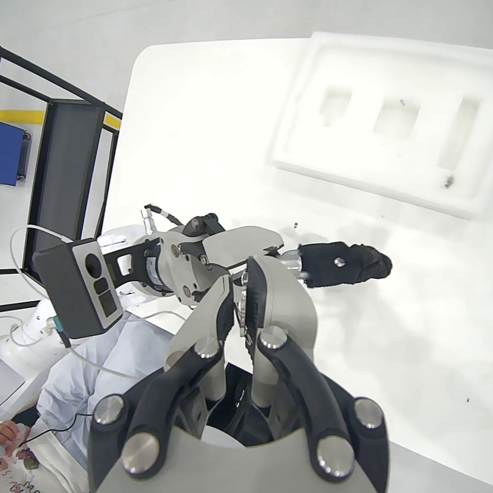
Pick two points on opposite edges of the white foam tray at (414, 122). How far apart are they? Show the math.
True size ≈ 21.8 cm
Opposite edges: (380, 194), (421, 42)
Size in pixels = √((421 - 380)² + (194 - 42)²) = 157 px
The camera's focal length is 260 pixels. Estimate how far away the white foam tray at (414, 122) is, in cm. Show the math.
Depth = focal length · true size / size in pixels = 260 · 21.8 / 157 = 36.1 cm
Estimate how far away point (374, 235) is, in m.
0.40
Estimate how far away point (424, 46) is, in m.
0.33
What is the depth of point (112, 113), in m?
0.99
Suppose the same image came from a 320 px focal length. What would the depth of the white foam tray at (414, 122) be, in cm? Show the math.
Depth = focal length · true size / size in pixels = 320 · 21.8 / 157 = 44.4 cm
